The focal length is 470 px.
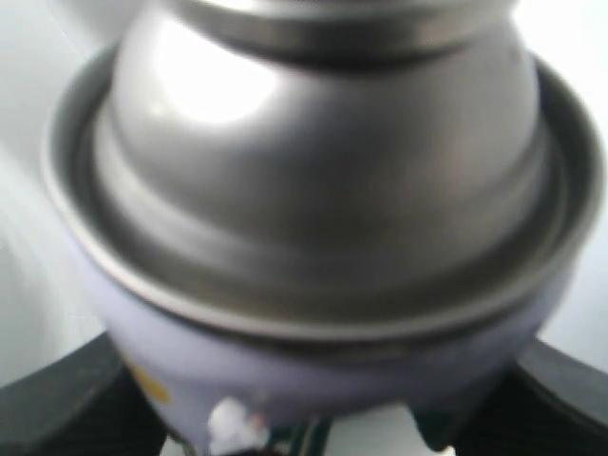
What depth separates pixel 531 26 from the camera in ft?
0.622

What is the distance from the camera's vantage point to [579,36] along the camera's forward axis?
6.85 inches

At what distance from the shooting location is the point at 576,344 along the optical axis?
0.623 feet

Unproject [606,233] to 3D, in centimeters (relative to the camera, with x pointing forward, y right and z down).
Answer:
(17.4, 11.2, 1.0)

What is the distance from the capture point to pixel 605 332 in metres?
0.180

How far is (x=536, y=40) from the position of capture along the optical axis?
0.619 ft

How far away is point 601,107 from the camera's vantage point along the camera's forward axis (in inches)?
6.72

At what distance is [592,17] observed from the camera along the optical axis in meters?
0.170

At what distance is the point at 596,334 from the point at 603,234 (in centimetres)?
4.0

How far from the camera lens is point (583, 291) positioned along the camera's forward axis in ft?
0.605

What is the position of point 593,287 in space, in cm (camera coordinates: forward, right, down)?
(18.1, 11.2, 3.1)

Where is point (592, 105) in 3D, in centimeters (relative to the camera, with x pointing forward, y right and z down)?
(17.3, 10.6, -3.7)

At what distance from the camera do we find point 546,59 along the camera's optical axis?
7.32 inches
